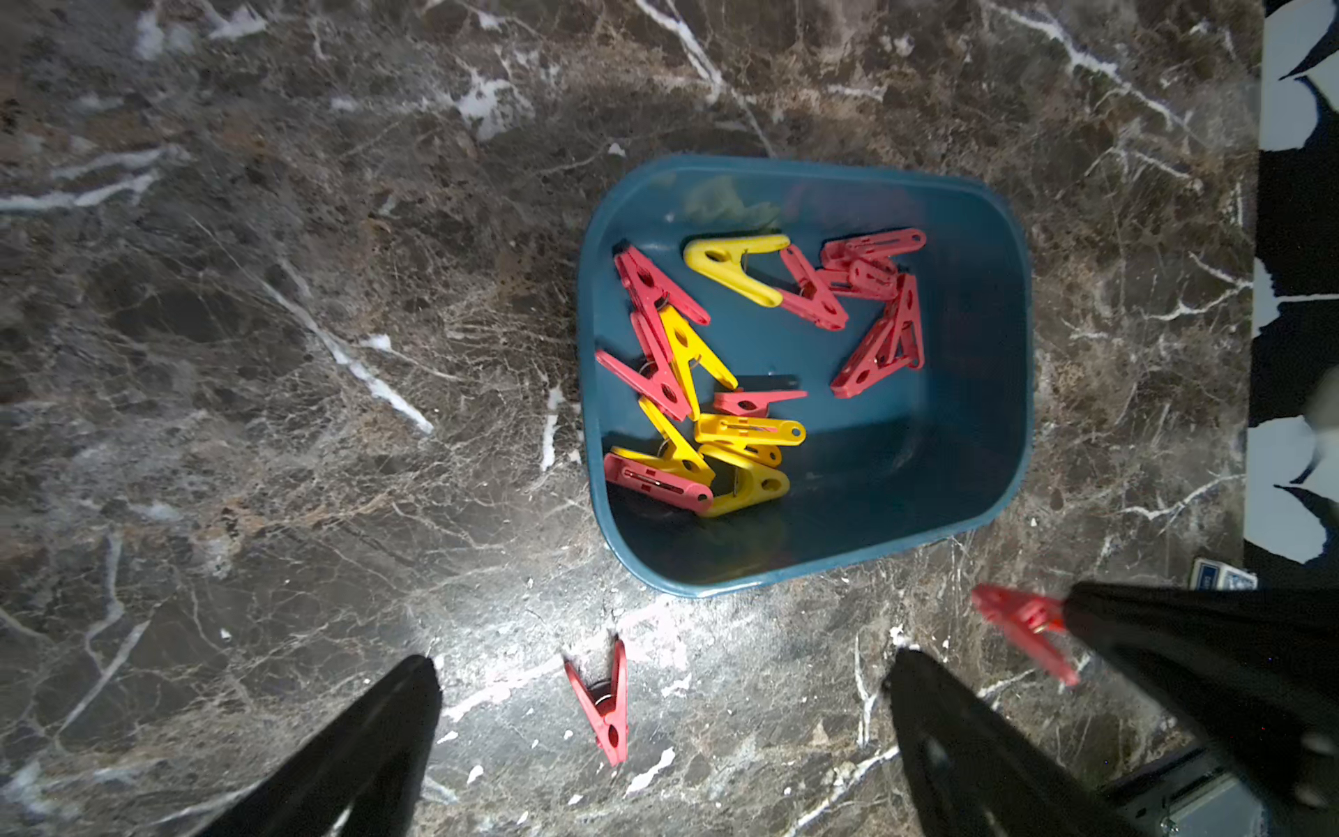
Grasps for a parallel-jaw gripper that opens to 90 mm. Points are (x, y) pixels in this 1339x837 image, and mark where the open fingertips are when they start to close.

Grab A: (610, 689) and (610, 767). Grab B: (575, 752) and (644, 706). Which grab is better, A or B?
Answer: B

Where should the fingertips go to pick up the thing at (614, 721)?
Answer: [[565, 724], [644, 679]]

